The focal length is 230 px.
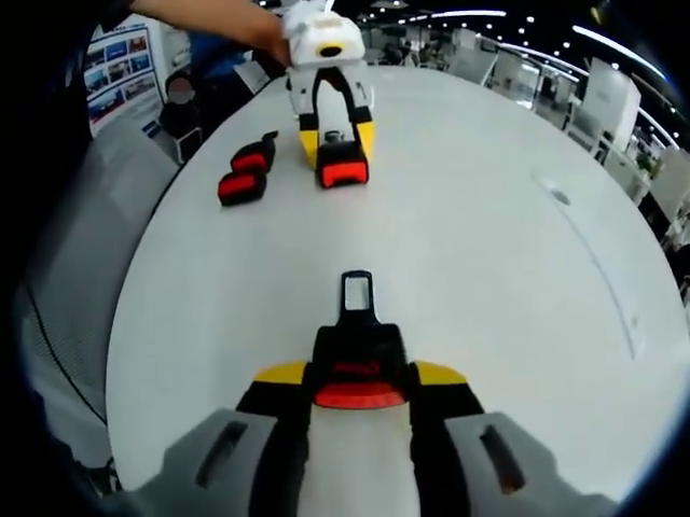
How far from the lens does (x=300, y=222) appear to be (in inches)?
7.90

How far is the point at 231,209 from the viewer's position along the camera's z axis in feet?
0.728

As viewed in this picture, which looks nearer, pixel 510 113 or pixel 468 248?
pixel 468 248

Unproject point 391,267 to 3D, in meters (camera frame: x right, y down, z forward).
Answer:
(0.028, 0.003, 0.168)

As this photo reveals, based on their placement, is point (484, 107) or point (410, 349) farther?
point (484, 107)

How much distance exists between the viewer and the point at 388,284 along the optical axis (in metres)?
0.160

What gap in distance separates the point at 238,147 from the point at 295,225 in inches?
10.46

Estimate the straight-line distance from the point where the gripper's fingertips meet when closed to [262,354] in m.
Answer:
0.064

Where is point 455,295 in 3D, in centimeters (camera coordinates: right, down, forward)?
(7.3, 2.3, 15.1)

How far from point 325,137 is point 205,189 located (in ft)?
0.630

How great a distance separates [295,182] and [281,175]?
0.030 meters

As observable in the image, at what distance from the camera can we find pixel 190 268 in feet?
0.581

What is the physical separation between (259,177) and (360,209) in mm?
117

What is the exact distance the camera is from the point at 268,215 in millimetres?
210

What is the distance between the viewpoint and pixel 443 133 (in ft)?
1.043

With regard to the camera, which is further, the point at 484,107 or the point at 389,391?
the point at 484,107

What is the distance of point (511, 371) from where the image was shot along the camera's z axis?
0.114m

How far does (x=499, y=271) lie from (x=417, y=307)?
81 mm

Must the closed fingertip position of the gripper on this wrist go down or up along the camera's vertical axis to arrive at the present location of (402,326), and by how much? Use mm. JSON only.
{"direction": "up", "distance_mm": 20}

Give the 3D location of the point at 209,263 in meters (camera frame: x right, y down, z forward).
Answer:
(-0.132, 0.000, 0.179)

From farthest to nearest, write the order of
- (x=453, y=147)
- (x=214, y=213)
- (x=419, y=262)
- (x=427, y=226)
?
(x=453, y=147)
(x=214, y=213)
(x=427, y=226)
(x=419, y=262)

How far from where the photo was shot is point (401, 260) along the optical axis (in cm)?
17.1

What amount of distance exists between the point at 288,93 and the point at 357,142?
2.040 feet

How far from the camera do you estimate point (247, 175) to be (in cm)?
20.7

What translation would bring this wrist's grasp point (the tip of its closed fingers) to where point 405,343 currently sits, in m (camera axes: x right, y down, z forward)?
(0.029, -0.011, 0.009)

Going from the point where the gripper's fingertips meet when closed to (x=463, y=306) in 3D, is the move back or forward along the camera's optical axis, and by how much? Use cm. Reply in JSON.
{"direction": "forward", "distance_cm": 2.0}

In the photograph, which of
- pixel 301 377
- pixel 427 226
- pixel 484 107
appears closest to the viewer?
pixel 301 377
